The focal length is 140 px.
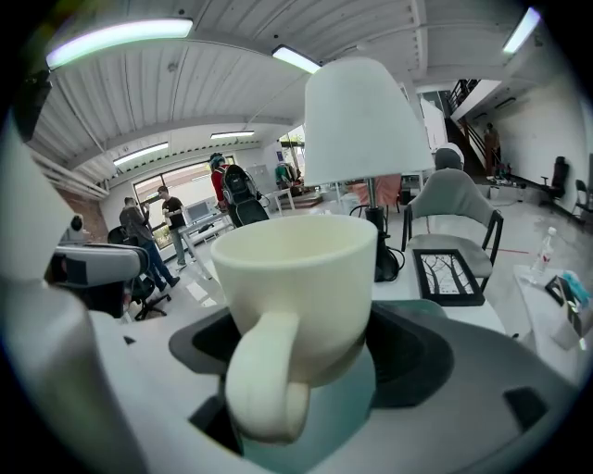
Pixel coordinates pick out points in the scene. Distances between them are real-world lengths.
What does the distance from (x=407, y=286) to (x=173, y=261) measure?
171.44 inches

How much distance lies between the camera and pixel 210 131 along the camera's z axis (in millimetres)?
2634

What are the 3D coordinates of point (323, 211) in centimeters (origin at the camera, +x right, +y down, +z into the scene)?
(58.1, -59.9, 337.8)

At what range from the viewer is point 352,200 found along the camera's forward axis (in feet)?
9.566

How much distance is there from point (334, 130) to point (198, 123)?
3529 mm

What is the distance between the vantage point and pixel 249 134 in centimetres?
305.5

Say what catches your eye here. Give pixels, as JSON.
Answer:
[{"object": "cream cup", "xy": [297, 296]}]

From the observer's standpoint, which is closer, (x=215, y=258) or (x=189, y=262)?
(x=215, y=258)

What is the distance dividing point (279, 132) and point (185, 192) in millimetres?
3419

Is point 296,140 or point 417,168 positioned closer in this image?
point 417,168

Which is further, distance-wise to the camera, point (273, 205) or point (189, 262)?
point (273, 205)

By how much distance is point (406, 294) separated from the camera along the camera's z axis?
0.189 m

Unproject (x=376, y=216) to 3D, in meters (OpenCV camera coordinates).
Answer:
(0.137, -0.035, 0.232)

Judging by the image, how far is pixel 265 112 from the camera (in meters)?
2.722

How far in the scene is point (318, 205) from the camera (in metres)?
4.160

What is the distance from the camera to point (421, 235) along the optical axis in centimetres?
68.7

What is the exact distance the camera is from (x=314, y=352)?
0.055 metres

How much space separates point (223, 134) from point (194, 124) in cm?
71.1
